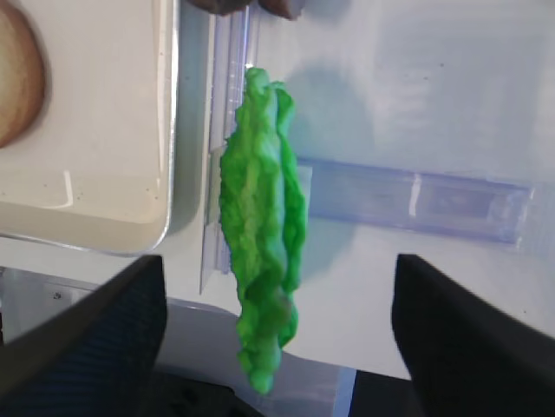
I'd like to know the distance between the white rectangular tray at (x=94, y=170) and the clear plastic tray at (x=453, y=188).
0.204 m

